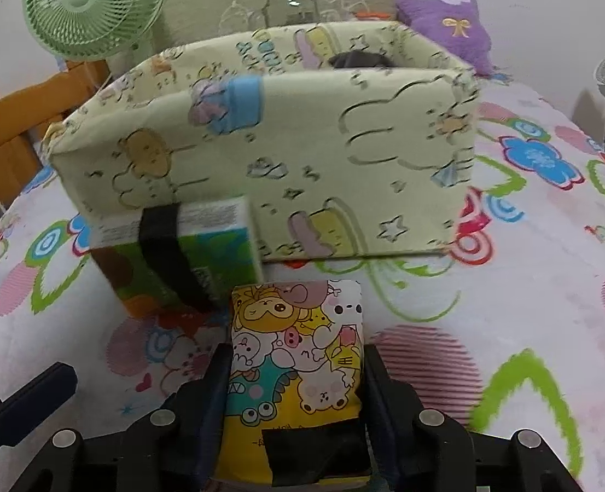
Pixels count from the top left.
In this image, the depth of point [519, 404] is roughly 107 mm.
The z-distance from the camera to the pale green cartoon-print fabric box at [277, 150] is 128 mm.
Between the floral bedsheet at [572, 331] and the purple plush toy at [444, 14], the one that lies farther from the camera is the purple plush toy.
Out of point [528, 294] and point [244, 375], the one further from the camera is point [528, 294].
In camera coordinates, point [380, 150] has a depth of 125 mm.
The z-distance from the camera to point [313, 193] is 141 mm.
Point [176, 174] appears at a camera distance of 135 mm.
